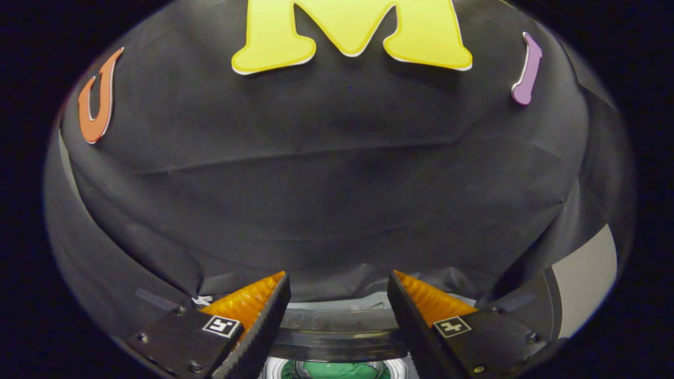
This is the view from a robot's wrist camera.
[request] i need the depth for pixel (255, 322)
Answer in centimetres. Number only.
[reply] 7.6
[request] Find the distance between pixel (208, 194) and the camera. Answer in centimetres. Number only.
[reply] 38.1
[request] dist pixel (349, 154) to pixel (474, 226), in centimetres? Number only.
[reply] 52.1
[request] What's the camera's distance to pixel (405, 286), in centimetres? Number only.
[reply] 12.3
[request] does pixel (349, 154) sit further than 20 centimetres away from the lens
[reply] Yep
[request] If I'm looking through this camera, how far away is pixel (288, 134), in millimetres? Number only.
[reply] 311
